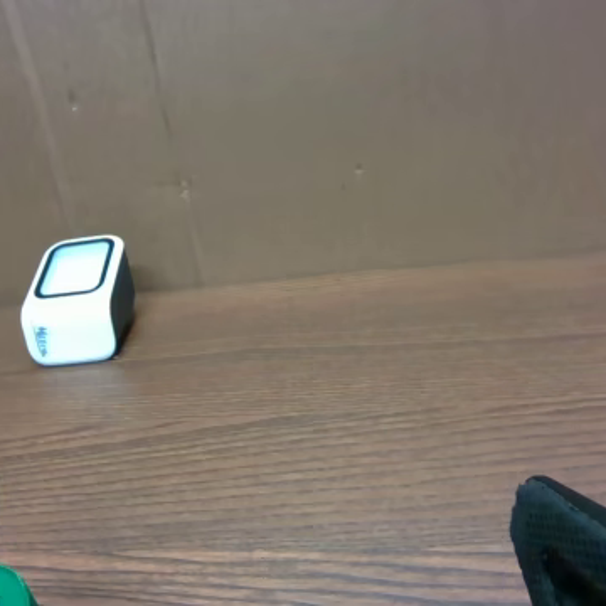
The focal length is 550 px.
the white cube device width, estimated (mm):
109
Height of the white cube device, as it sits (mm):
86
